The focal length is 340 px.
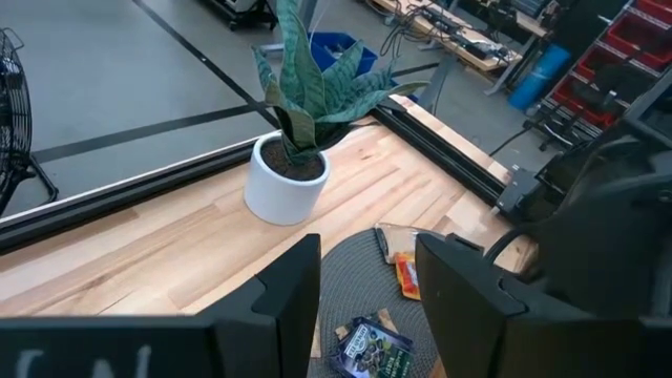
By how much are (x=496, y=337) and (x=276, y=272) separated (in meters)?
0.046

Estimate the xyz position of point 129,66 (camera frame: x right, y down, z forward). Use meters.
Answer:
(-1.202, -0.721, 1.938)

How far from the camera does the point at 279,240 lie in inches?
15.99

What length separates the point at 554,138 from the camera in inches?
140.43

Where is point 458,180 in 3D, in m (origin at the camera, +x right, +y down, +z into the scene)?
(0.230, -0.023, 0.653)

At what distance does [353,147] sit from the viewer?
1.993 feet

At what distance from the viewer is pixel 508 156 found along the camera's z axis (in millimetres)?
2930

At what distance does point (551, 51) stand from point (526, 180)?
376.8cm

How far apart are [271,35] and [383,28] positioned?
1.359 meters

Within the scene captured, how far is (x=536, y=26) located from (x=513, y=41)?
22.9cm

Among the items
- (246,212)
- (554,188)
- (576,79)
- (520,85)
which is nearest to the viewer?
(246,212)

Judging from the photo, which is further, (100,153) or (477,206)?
(100,153)

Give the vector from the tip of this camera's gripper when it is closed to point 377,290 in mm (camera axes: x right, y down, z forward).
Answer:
(36, 98, 294)

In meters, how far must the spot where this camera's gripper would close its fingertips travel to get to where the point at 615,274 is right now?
0.123

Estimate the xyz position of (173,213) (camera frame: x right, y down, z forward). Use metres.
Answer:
(-0.186, 0.024, 0.382)

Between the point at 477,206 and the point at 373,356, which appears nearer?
the point at 373,356

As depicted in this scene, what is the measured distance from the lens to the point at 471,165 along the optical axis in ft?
2.226

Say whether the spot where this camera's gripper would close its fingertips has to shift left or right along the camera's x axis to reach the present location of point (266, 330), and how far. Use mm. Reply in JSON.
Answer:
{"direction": "left", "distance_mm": 22}

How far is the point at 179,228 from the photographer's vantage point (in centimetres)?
37.1

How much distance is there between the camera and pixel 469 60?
5.595 feet

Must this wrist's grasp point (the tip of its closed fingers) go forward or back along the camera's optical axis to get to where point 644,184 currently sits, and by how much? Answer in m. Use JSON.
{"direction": "forward", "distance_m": 0.033}

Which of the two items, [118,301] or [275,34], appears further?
[275,34]

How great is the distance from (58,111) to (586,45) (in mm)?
4394

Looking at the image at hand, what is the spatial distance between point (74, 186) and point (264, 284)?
1.575 m

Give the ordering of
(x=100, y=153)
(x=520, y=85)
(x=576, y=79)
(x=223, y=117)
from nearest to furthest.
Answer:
1. (x=100, y=153)
2. (x=223, y=117)
3. (x=576, y=79)
4. (x=520, y=85)

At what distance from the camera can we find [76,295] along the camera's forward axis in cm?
29.0

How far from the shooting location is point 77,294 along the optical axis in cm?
29.1
